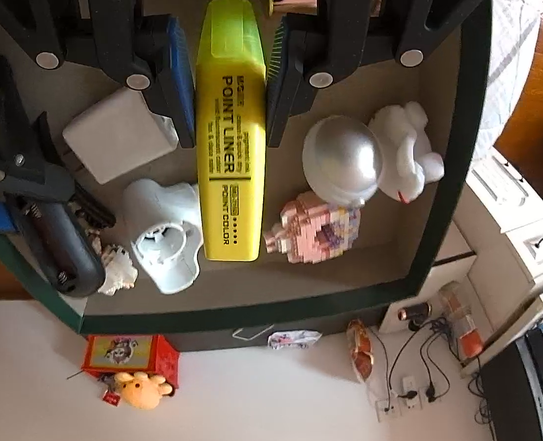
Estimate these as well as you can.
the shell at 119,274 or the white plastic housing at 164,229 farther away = the shell
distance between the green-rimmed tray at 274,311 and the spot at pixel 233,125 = 5.9 inches
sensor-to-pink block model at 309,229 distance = 7.1 inches
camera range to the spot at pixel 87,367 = 34.1 inches
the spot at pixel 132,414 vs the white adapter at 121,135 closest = the white adapter at 121,135
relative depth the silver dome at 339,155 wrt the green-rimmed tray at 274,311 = -2.8 inches
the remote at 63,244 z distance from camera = 4.9 inches
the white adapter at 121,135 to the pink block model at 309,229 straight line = 4.6 inches
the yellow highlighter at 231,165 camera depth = 4.2 inches
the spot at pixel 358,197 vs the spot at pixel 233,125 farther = the spot at pixel 358,197
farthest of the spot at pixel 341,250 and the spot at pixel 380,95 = the spot at pixel 341,250
